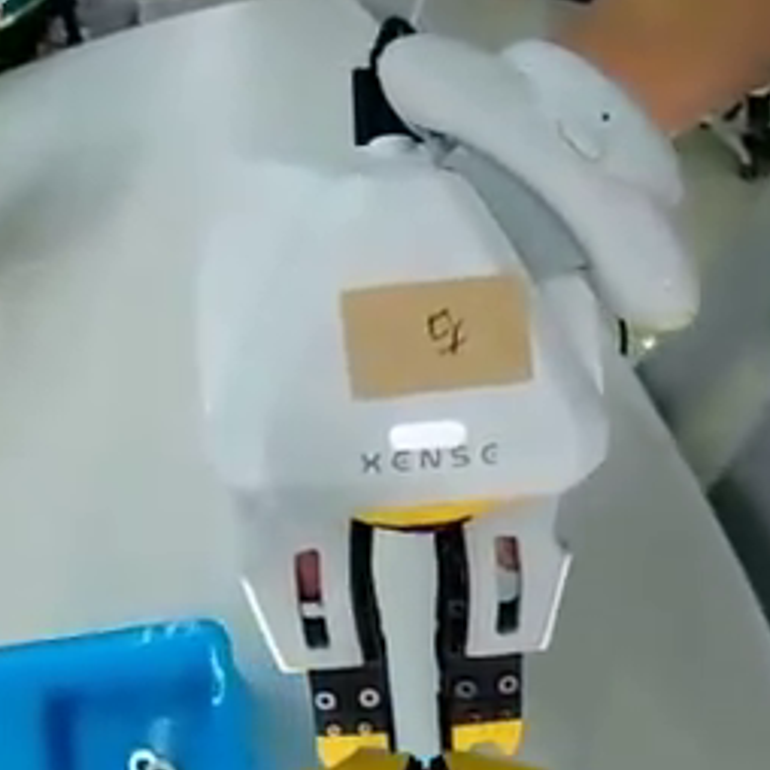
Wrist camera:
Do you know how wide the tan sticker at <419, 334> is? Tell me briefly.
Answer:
Close to 1.5 centimeters.
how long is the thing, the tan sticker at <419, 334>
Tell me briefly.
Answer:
About 2.5 centimeters.
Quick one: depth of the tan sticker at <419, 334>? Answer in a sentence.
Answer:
I'd estimate 8.6 centimeters.
